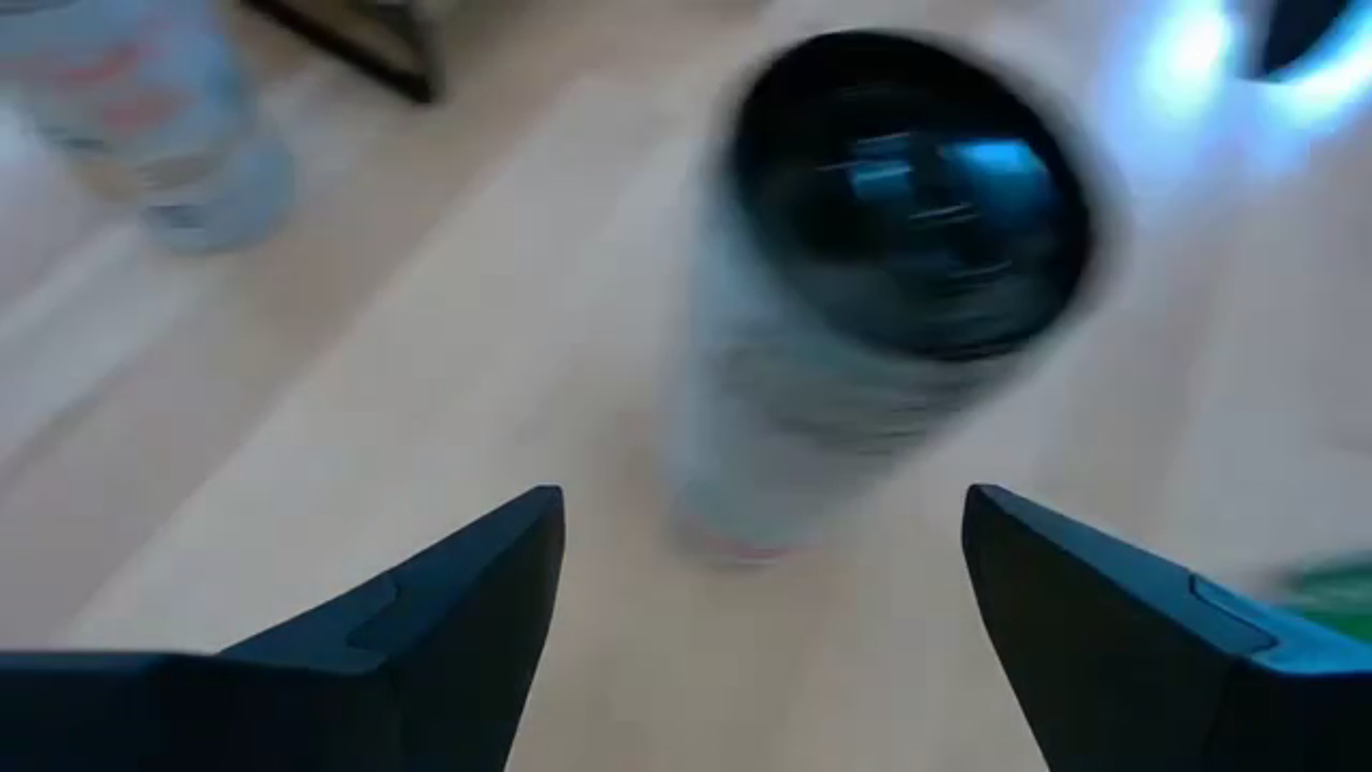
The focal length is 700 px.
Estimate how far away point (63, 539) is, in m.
0.204
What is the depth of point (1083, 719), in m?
0.077
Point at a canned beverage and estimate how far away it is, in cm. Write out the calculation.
Location: (121, 65)
Edge pixels: (68, 149), (239, 65)
Apparent size = √((239 - 68)² + (149 - 65)²) = 191 px
True size ≈ 5.3 cm
Distance = focal length · true size / apparent size = 700 · 5.3 / 191 = 19.4 cm
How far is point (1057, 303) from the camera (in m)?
0.095
